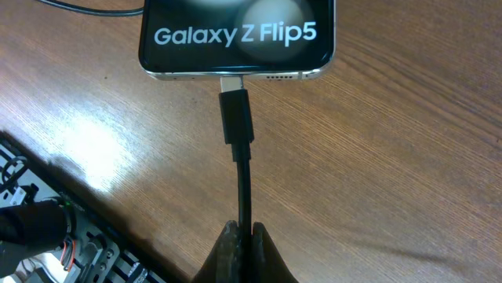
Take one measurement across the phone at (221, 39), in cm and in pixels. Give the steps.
True span ≈ 6.8 cm
Edges: (140, 39), (334, 39)
Span in the image = 334 - 140 = 194 px
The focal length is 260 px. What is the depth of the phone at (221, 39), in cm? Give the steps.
Distance from the camera = focal length × true span / span in the image = 260 × 6.8 / 194 = 9.1 cm
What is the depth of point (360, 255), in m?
0.28
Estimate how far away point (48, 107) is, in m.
0.38
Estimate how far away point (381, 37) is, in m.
0.29
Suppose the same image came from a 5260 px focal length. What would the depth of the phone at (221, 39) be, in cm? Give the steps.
Distance from the camera = focal length × true span / span in the image = 5260 × 6.8 / 194 = 184.4 cm
